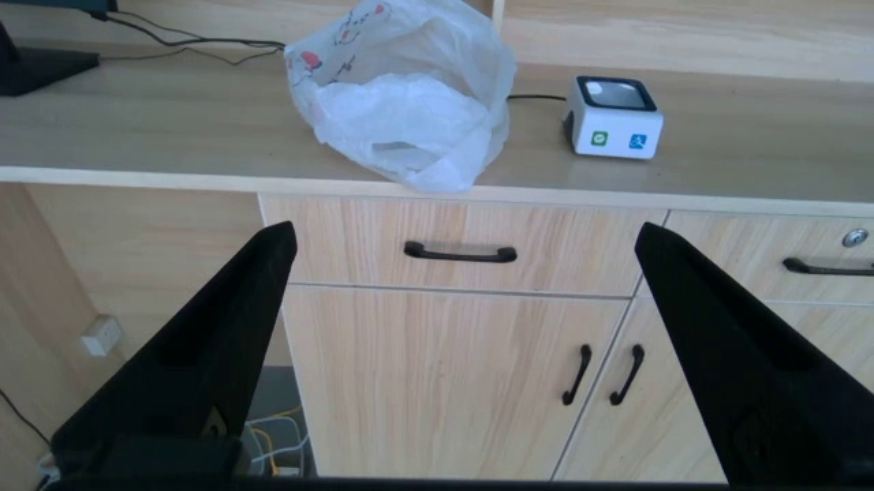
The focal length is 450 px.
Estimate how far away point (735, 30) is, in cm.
82.6
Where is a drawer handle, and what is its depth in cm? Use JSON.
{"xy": [617, 396], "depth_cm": 68.9}
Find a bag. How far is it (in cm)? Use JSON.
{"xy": [417, 89], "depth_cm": 42.1}
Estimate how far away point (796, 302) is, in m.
0.59
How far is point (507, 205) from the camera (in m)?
0.49
